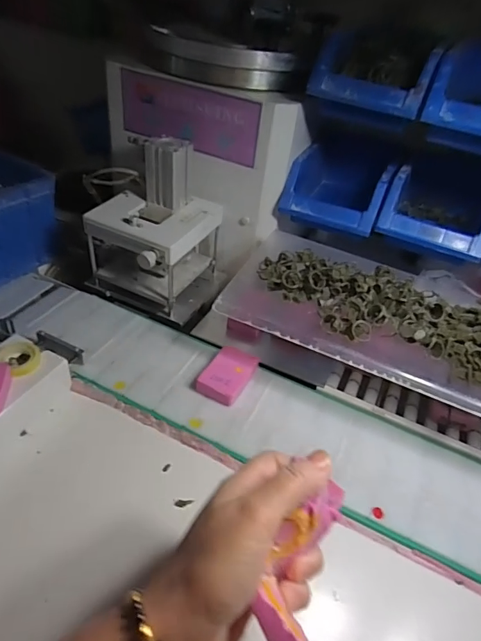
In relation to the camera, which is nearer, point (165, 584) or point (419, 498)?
point (165, 584)

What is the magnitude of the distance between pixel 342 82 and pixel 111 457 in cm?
45.9

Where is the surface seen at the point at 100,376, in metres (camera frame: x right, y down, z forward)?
(-0.152, 0.061, 0.475)

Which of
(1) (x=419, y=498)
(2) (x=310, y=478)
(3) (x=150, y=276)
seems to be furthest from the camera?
(3) (x=150, y=276)

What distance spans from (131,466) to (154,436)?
37 millimetres

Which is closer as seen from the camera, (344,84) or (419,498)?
(419,498)

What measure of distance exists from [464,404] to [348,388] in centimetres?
14.7

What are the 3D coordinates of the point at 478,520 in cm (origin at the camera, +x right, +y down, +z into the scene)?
(21.5, 18.1, 39.5)

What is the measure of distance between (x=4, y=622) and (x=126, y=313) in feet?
1.104

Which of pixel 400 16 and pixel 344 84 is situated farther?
pixel 400 16

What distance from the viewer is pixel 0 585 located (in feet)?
1.067

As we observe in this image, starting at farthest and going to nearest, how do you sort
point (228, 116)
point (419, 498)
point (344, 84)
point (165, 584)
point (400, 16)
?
1. point (400, 16)
2. point (228, 116)
3. point (344, 84)
4. point (419, 498)
5. point (165, 584)

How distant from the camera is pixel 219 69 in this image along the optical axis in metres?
0.560

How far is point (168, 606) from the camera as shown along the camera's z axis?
0.676ft

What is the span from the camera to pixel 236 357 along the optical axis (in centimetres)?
49.8

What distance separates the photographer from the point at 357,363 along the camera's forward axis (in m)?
0.416

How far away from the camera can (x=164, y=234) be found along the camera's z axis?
513 millimetres

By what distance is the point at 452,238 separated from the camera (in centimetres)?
50.2

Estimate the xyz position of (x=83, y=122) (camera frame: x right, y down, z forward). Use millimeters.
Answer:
(-292, -369, 813)

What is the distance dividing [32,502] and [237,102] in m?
0.472

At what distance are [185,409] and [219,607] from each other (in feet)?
0.845

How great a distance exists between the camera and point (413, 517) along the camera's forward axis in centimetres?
39.0

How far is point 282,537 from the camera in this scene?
0.258 m
